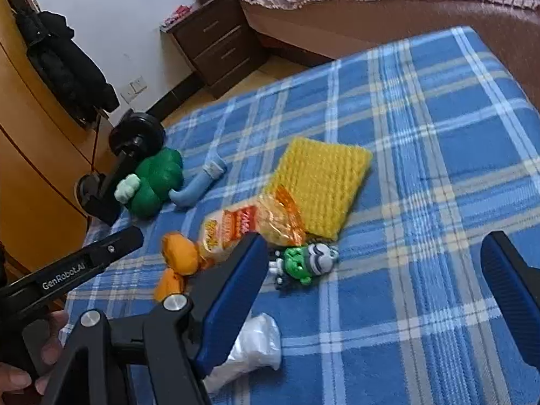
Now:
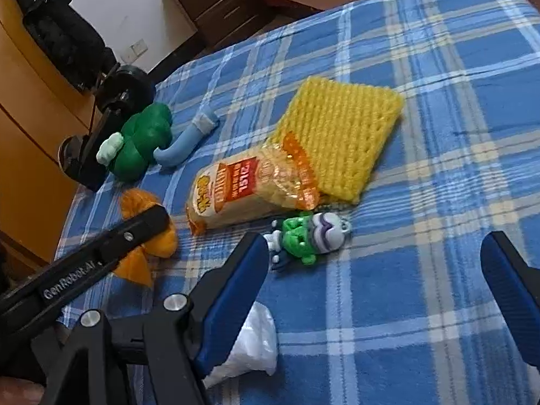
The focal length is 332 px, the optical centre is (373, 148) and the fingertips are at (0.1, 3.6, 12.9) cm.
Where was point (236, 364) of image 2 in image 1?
[249, 360]
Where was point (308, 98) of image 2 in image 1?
[295, 155]
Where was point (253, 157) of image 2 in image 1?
[252, 205]
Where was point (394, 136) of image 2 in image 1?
[364, 186]
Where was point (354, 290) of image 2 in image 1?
[341, 302]
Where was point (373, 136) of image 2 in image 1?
[346, 187]
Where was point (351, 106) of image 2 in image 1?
[329, 162]
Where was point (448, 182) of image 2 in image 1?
[413, 218]
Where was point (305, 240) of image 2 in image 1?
[302, 265]
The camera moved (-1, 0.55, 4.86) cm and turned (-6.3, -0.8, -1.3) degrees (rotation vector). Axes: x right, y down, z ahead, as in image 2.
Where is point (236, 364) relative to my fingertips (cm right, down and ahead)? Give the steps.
Match in image 1: (249, 360)
Lens distortion: too large to triangulate
Depth by eye ≈ 11.6 cm
Right of the camera ≈ -6.1 cm
Down from the camera ≈ 9.7 cm
From the fingertips = (right, down, depth) - fingertips = (-6.1, 9.7, 11.6) - (0.1, 3.6, 12.9) = (-6.2, 6.1, -1.3) cm
Would the fingertips close on that exact spot? no
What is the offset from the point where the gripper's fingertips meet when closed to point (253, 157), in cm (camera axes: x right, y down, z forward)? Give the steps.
Match in image 1: (252, 205)
Lens distortion: too large to triangulate
Depth by eye ≈ 18.7 cm
Right of the camera ≈ -7.1 cm
Down from the camera ≈ 0.5 cm
From the fingertips = (right, down, depth) - fingertips = (-7.1, 0.5, 18.7) - (0.1, 3.6, 12.9) = (-7.2, -3.1, 5.8) cm
Would the fingertips close on that exact spot? no
